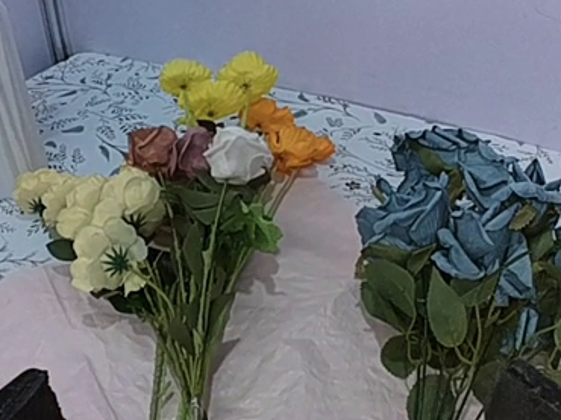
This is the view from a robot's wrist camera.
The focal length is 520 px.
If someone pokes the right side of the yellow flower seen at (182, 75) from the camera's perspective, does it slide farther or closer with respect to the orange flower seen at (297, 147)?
farther
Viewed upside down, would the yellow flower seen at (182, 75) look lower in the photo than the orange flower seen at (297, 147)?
yes
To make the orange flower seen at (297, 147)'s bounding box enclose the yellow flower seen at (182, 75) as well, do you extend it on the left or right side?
left
